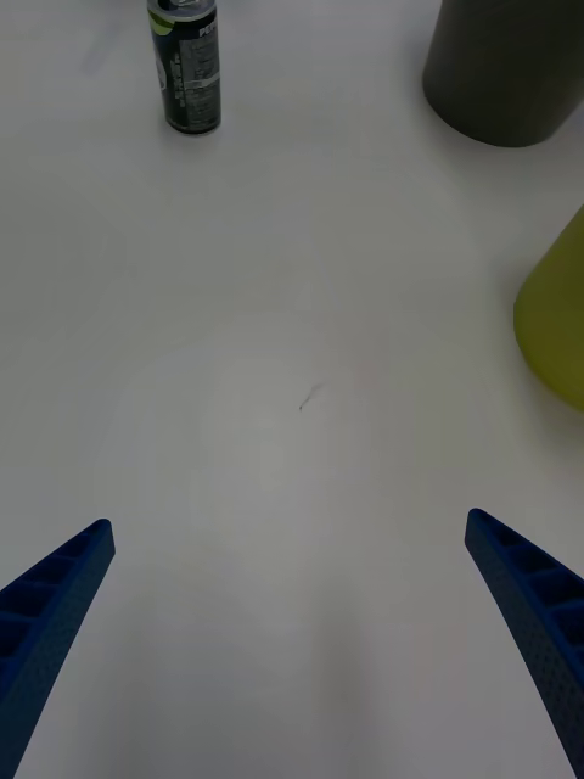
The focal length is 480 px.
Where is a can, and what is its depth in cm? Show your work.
Location: (186, 62)
Edges: (158, 68), (220, 65)
Span in the image = √((220 - 158)² + (68 - 65)²) = 62 px
Physical span ≈ 4.9 cm
Depth = focal length · physical span / span in the image = 480 · 4.9 / 62 = 37.9 cm
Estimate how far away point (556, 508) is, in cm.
34.1
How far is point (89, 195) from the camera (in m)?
0.389
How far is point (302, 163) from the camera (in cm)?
43.2
